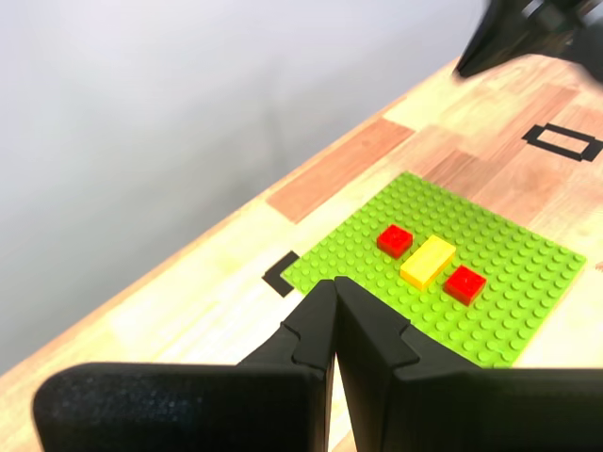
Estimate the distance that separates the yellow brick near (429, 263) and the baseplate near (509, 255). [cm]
~10.2 centimetres

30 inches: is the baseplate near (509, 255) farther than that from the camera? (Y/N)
N

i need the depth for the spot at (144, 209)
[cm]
~106.4 centimetres

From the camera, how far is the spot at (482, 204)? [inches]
~19.8 inches

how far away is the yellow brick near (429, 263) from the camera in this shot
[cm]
~42.8 centimetres

